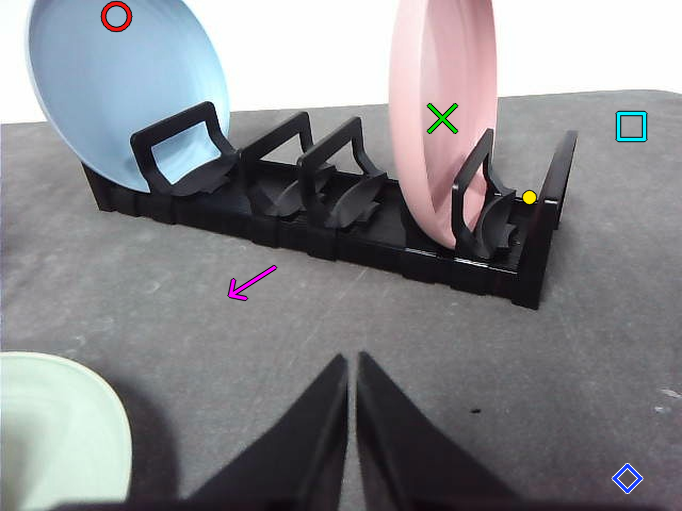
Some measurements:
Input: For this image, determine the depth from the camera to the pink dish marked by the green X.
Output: 37.4 centimetres.
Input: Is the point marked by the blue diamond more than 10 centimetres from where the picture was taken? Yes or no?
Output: Yes.
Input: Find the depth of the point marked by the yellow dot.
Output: 44.3 centimetres.
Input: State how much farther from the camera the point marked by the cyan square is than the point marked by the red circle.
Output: 14.5 centimetres.
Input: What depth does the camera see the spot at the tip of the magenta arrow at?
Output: 34.4 centimetres.
